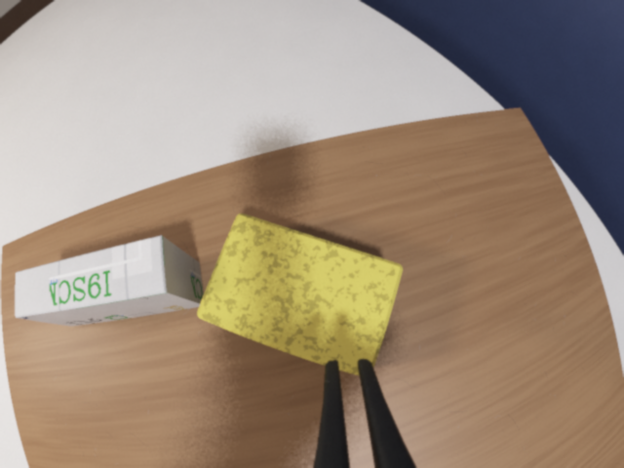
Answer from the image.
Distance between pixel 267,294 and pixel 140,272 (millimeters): 62
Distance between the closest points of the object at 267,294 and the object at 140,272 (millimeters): 10
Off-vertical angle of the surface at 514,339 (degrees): 90
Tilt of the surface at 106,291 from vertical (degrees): 90
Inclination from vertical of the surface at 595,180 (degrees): 0
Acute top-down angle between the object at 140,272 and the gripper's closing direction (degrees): 12
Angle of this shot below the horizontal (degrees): 72
